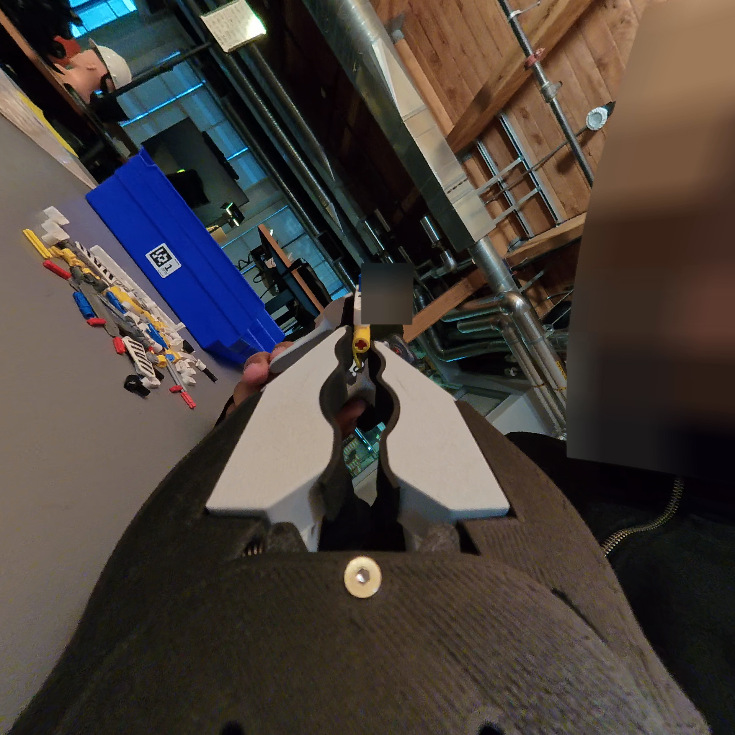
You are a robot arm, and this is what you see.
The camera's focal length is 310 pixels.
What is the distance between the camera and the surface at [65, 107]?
174.1 cm.

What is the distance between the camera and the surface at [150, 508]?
6.4 cm.

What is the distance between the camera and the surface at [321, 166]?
465.3 cm.

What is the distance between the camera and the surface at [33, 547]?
9.1 cm.

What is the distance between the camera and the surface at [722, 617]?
16.9 cm.

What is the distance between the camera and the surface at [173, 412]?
22.4 cm.

